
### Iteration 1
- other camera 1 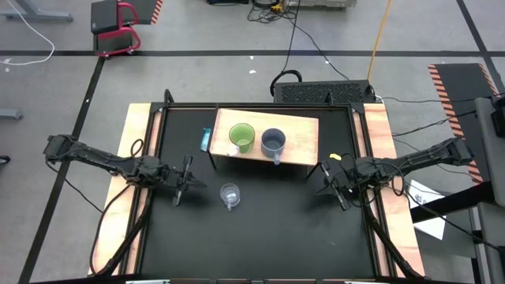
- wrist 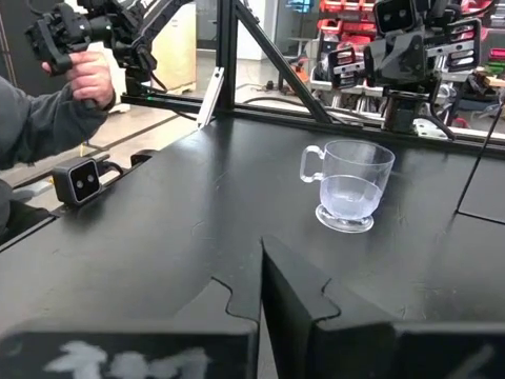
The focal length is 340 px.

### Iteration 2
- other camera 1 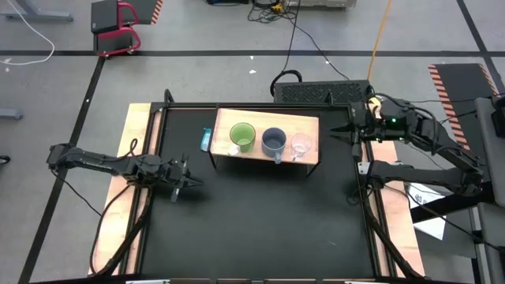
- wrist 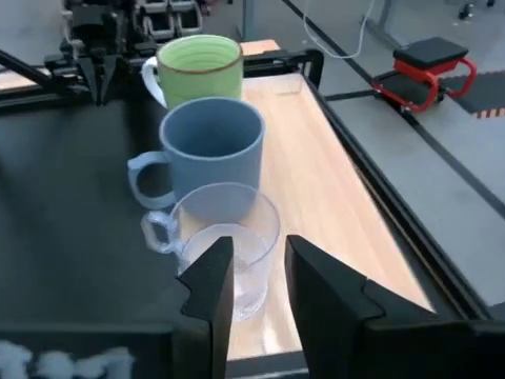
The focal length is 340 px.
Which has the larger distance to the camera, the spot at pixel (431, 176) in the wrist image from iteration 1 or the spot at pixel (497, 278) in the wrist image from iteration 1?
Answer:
spot at pixel (431, 176) in the wrist image from iteration 1
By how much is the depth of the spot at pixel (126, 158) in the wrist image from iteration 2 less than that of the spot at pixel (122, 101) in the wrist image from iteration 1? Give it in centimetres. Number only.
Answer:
23.6
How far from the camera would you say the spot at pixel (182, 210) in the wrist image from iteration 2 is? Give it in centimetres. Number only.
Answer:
24.3
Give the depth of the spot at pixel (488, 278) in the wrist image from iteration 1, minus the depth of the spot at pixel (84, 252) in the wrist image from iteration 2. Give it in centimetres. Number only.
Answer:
-12.6
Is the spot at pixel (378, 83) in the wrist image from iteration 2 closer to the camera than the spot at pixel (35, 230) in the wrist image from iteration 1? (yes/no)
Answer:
No
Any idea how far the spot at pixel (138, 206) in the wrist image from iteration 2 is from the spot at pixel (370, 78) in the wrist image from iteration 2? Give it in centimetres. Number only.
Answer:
234.7
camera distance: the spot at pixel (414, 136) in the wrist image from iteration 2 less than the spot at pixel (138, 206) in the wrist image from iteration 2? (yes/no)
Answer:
No
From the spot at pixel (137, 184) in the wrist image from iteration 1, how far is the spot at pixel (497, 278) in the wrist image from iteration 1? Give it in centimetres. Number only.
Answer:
40.9
